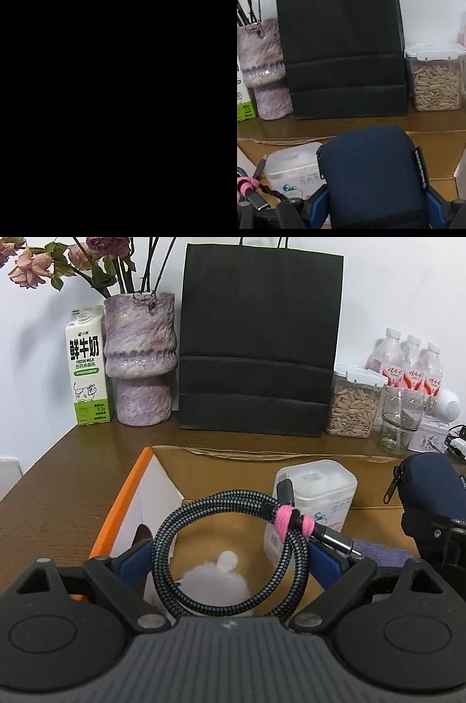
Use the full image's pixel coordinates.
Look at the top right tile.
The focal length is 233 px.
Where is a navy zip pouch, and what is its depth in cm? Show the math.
Location: (374, 175)
Opposite edges: (328, 198), (427, 185)
Size in pixels = sqrt((427 - 328)^2 + (198 - 185)^2) = 100 px
True size ≈ 5.8 cm
Distance from the camera = focal length * true size / size in pixels = 233 * 5.8 / 100 = 13.5 cm
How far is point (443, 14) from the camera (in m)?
0.463
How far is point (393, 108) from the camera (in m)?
0.467
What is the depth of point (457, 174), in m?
0.278
